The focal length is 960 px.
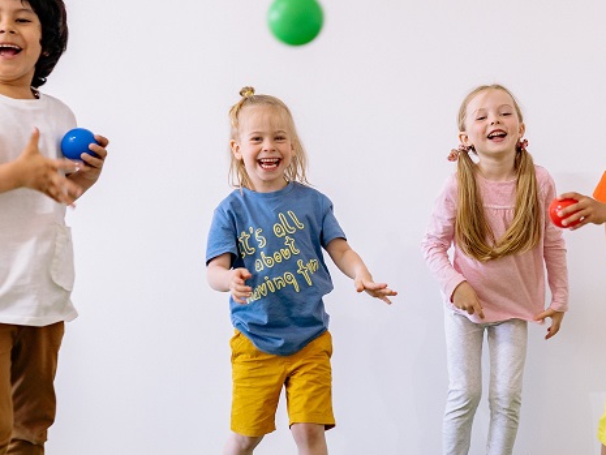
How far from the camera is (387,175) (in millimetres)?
2946

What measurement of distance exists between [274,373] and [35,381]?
67 cm

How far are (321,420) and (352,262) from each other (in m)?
0.42

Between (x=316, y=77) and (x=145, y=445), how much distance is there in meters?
1.24

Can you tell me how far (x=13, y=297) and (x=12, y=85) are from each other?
1.53 feet

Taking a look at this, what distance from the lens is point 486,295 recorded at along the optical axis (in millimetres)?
2721

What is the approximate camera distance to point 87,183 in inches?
84.1

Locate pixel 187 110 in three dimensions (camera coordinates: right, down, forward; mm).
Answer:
(-354, -358, 2969)

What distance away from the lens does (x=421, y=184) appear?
116 inches

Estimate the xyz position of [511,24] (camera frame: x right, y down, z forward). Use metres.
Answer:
(0.64, -0.62, 2.93)

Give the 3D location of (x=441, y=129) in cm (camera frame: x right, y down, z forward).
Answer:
(42, -30, 294)

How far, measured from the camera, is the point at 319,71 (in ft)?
9.69

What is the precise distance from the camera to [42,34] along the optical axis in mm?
2170

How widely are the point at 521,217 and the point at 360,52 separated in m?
0.72

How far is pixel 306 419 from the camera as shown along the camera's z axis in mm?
2491

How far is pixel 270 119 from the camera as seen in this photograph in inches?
101

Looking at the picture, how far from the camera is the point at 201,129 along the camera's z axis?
9.73ft

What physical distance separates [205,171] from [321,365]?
2.50ft
